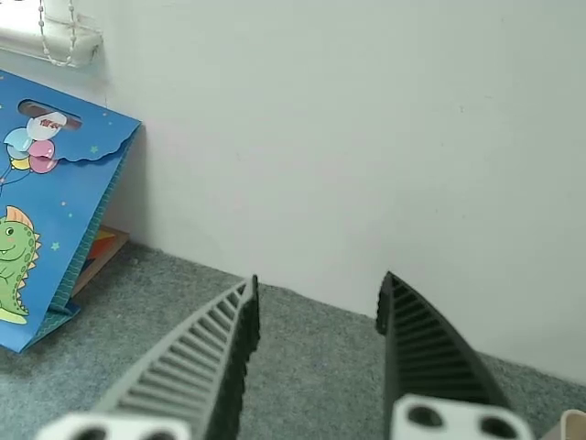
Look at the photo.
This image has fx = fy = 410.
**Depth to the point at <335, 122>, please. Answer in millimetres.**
416

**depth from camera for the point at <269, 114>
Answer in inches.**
16.9

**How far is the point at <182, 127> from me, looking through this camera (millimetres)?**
464

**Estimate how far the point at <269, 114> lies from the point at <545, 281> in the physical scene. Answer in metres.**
0.353

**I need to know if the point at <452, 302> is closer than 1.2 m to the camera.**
yes

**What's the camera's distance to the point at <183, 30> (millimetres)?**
403

